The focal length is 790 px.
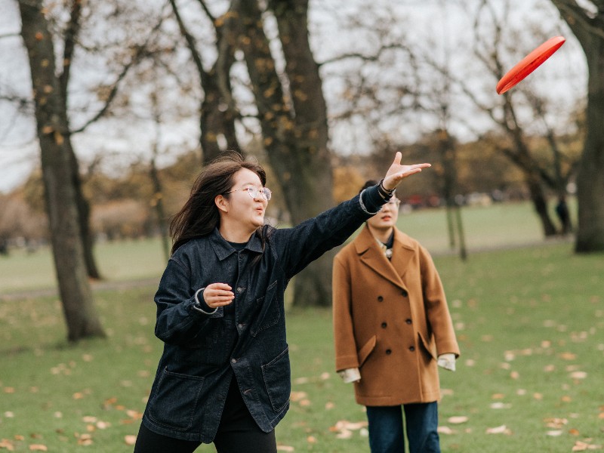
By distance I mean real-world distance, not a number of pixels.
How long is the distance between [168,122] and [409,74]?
27.1ft

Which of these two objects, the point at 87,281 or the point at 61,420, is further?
the point at 87,281

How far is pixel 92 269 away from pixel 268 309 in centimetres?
3027

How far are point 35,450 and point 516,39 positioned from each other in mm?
28483

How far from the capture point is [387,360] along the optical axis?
4855mm

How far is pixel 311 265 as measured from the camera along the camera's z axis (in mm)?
15672

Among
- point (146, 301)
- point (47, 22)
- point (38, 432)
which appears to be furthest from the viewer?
point (146, 301)

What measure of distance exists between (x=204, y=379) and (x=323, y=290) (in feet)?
41.4

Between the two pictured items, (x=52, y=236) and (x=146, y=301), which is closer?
(x=52, y=236)

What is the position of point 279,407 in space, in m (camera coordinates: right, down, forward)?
(-0.10, 0.78, 3.42)

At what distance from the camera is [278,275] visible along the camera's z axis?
351 cm

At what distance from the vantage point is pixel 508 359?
381 inches

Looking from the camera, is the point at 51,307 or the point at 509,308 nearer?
the point at 509,308

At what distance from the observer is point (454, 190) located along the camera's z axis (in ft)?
95.7

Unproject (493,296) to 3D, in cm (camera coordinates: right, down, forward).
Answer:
(404, 148, 1665)

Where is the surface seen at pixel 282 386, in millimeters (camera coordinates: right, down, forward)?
(-84, 694, 3424)

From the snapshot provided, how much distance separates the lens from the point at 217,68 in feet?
40.8

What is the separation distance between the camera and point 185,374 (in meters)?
3.32

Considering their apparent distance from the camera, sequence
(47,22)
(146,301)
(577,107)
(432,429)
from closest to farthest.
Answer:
(432,429)
(47,22)
(146,301)
(577,107)

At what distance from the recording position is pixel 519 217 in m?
65.2

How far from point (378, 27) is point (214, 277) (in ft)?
46.9

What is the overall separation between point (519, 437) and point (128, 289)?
20507mm

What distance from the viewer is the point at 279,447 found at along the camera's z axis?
21.2 feet
